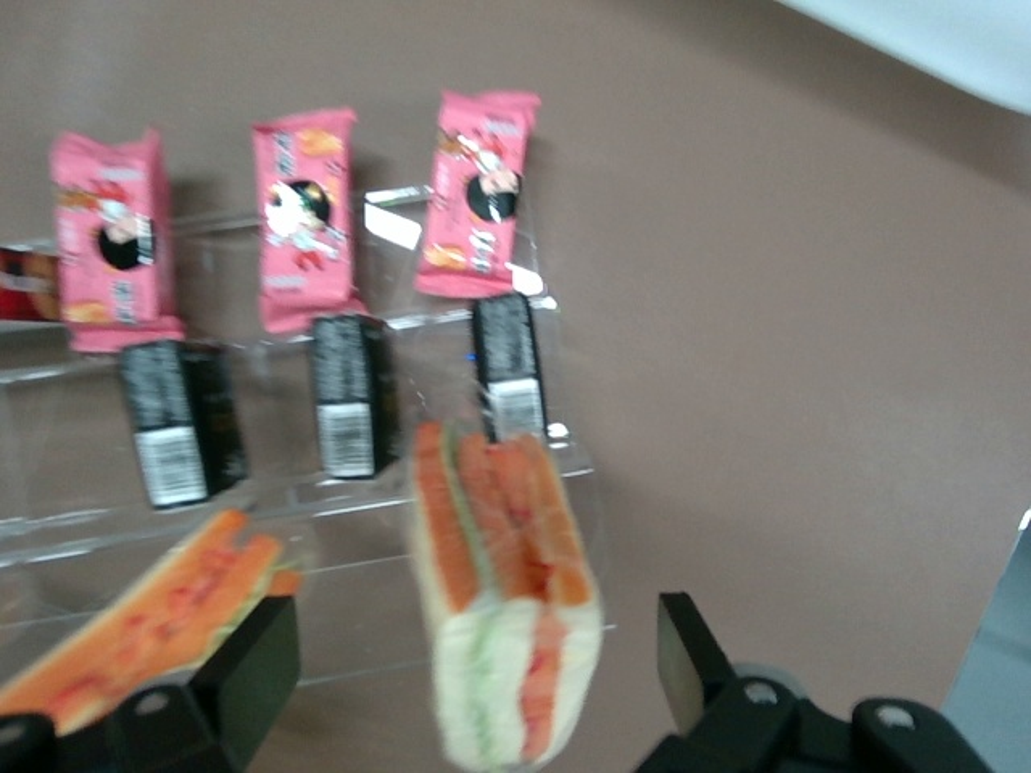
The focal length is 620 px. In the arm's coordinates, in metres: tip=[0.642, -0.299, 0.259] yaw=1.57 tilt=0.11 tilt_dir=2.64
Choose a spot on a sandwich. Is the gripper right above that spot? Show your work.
Sandwich: pixel (508, 604)
Where the gripper would land: (484, 585)
Error right in the image ~ 0.006 m
Error up in the image ~ -0.005 m
Image right, in the arm's axes = (cos(yaw), sin(yaw)) = (cos(1.57), sin(1.57)) = (0.001, 1.000)
Image up, in the arm's axes = (-sin(yaw), cos(yaw)) = (-1.000, 0.001)
Move = error right * image right + error up * image up = 0.006 * (0.001, 1.000) + (-0.005) * (-1.000, 0.001) = (0.005, 0.006) m
Goal = tip + move = (0.642, -0.299) + (0.005, 0.006) = (0.647, -0.293) m
Length of the move = sqrt(0.005**2 + 0.006**2) = 0.008 m
Lined up (within 0.02 m)? 0.008 < 0.02, so yes
